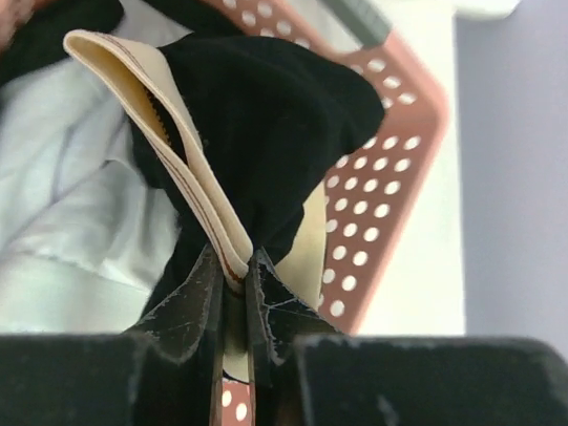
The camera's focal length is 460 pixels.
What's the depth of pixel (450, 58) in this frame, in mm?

Looks like 397mm.

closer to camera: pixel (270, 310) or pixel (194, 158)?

Pixel (270, 310).

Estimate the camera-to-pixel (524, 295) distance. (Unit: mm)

Estimated at 444mm.

